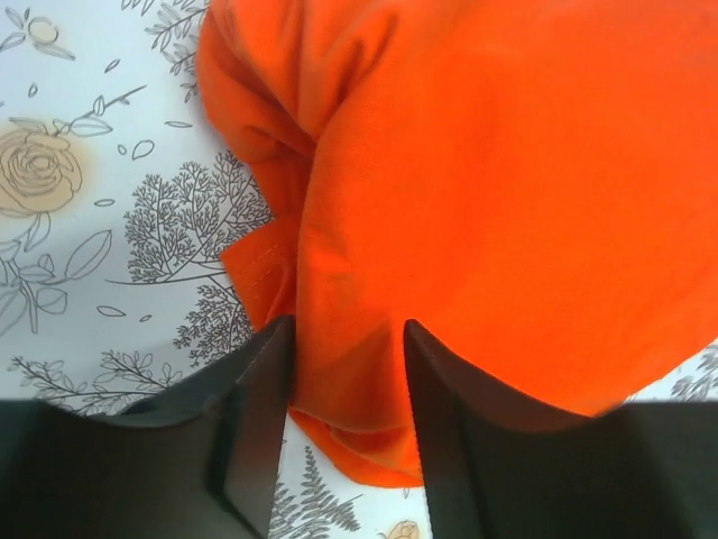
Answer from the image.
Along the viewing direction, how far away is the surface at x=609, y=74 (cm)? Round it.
approximately 21 centimeters
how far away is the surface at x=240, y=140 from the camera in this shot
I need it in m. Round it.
approximately 0.15 meters
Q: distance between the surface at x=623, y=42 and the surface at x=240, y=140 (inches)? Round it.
approximately 8 inches
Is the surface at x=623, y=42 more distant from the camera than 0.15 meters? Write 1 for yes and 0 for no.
1
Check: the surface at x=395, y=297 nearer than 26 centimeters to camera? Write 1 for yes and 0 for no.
1
